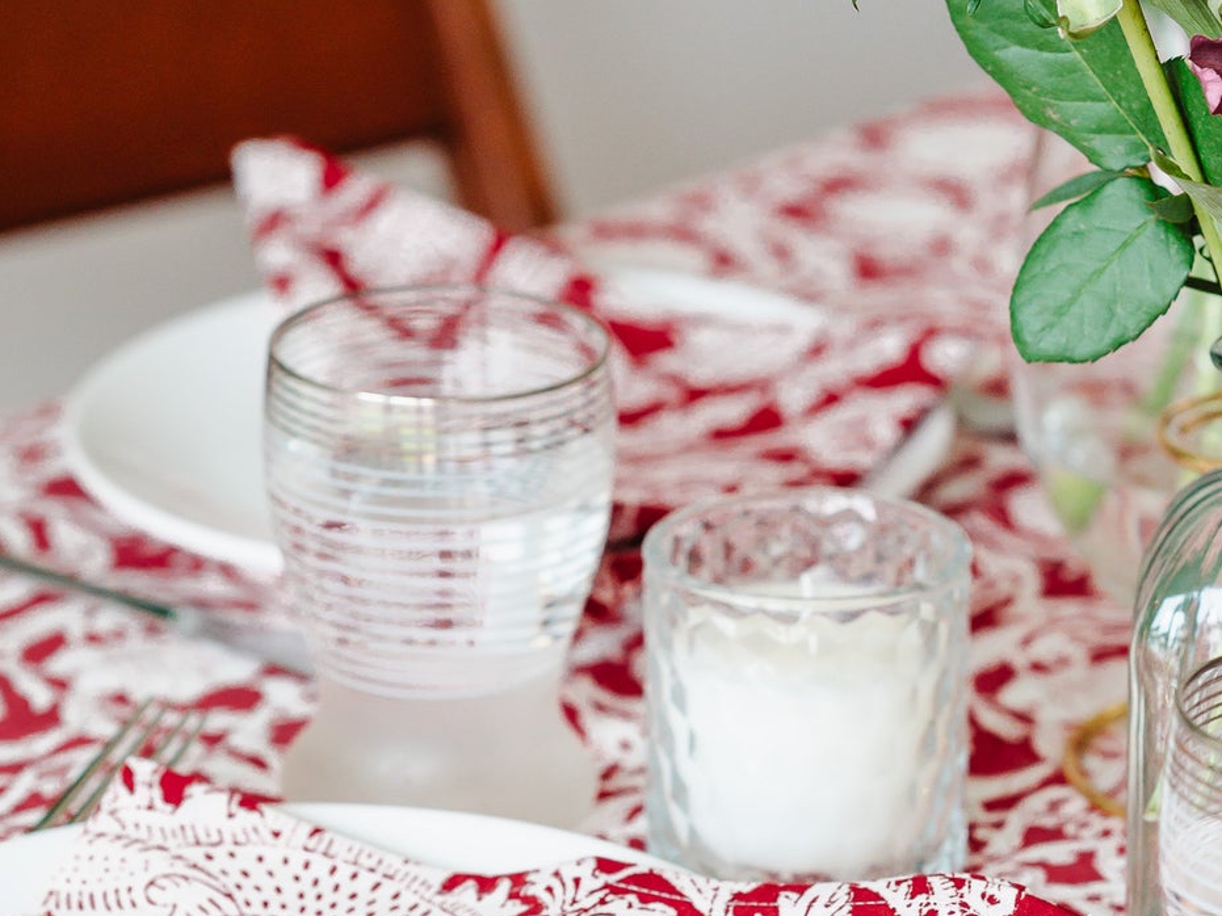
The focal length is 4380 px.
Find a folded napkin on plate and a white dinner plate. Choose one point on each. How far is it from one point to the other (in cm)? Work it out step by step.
Folded napkin on plate: at (671, 356), depth ≈ 137.2 cm
White dinner plate: at (214, 407), depth ≈ 135.4 cm
Offset across the image ≈ 14.2 cm
Depth offset = 137.2 - 135.4 = 1.8 cm
Straight-line distance = sqrt(offset across the image^2 + depth offset^2) = sqrt(14.2^2 + 1.8^2) = 14.3 cm
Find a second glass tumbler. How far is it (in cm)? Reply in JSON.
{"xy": [442, 543], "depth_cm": 108.1}
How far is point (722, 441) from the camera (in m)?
1.313
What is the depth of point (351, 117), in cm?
175.8
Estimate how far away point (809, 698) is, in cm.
103.4
